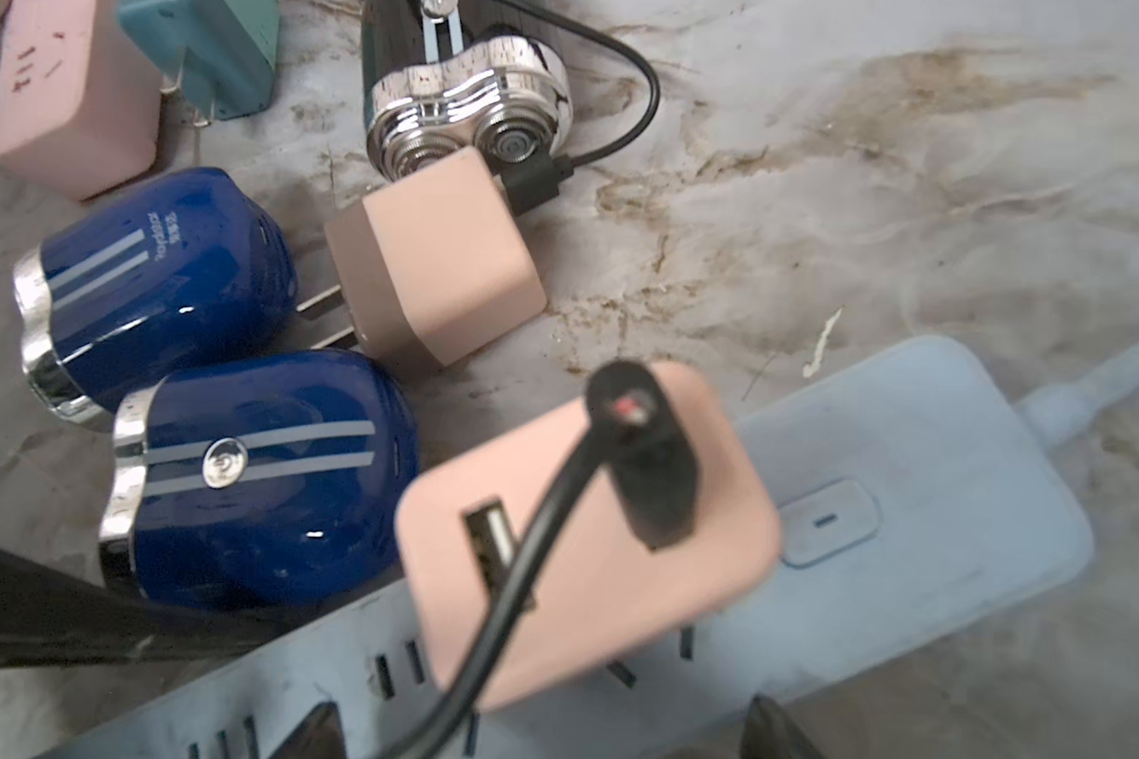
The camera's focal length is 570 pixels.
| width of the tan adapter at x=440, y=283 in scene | 0.043 meters |
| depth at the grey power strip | 0.102 meters |
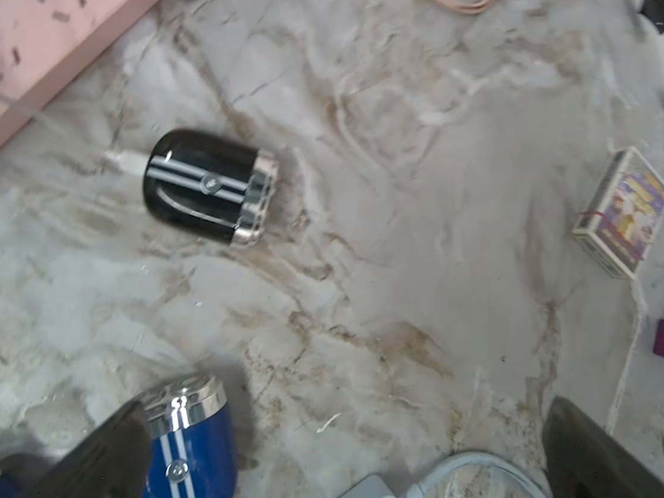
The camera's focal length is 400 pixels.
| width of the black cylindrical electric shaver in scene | 0.068 meters |
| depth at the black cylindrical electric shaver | 0.222 meters |
